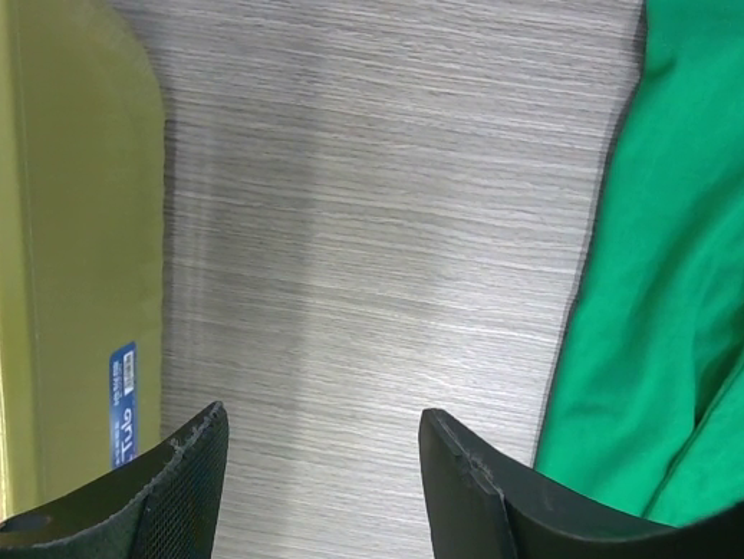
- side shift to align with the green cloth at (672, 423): Right: 17.8 cm.
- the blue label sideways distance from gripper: Left: 8.7 cm.
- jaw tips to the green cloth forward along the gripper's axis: 7.4 cm.
